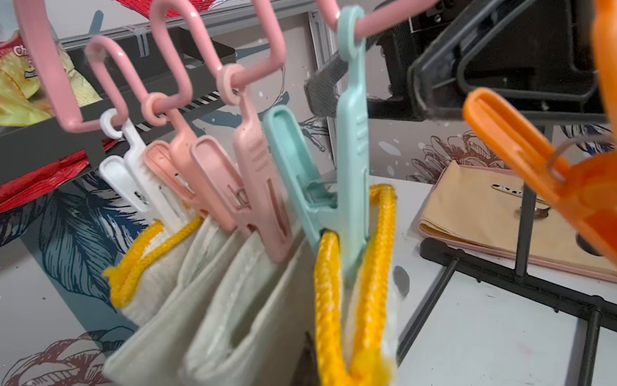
So how far away from us is point (583,255) in this picture? Roughly is fine. Write numbers in words.
Nineteen inches

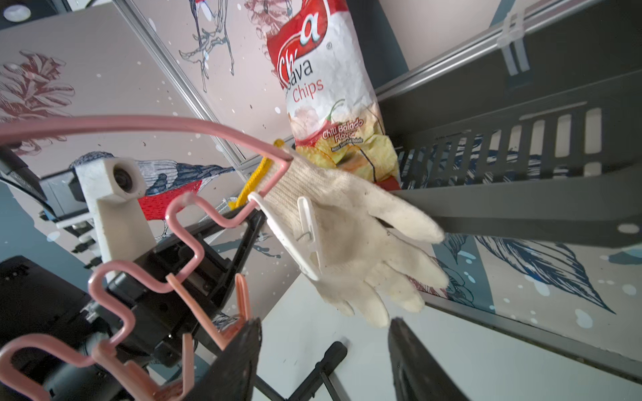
So how far away from us is the knitted glove at (357,236) in this picture? Roughly is fine. Write numbers in words.
Eight inches

